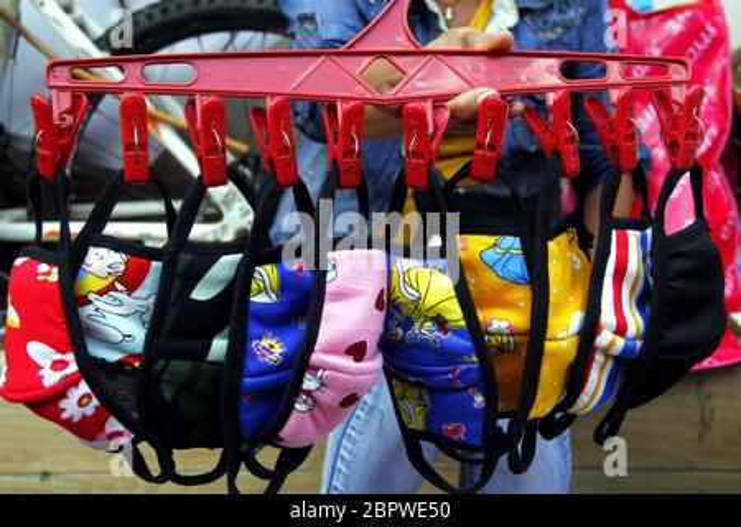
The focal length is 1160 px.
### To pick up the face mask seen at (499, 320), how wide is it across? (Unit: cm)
12 centimeters

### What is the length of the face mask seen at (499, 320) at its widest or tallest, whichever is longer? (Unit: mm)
220 millimeters

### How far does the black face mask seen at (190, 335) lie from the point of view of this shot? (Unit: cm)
73 centimeters

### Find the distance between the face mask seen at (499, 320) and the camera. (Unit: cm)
75 centimeters

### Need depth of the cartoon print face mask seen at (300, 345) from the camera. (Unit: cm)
72 centimeters

